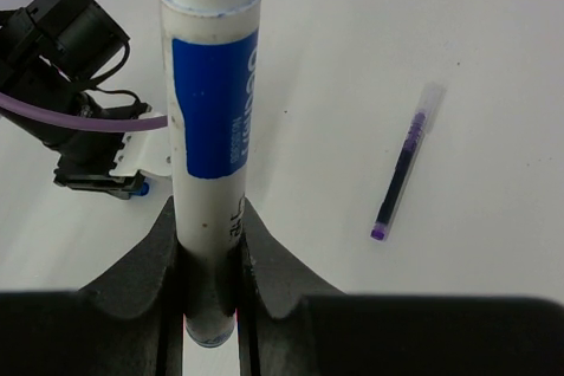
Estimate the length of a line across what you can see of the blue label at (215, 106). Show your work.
Real span ≈ 1.1 cm
Endpoints: (181, 109), (251, 104)
Apparent span = √((251 − 181)² + (109 − 104)²) = 70 px
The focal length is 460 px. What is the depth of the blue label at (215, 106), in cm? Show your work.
Distance = focal length × real span / apparent span = 460 × 1.1 / 70 = 7.2 cm
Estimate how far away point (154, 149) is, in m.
0.391
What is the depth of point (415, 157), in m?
0.372
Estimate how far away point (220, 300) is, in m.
0.110
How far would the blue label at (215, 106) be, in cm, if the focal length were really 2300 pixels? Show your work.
Distance = focal length × real span / apparent span = 2300 × 1.1 / 70 = 36.1 cm
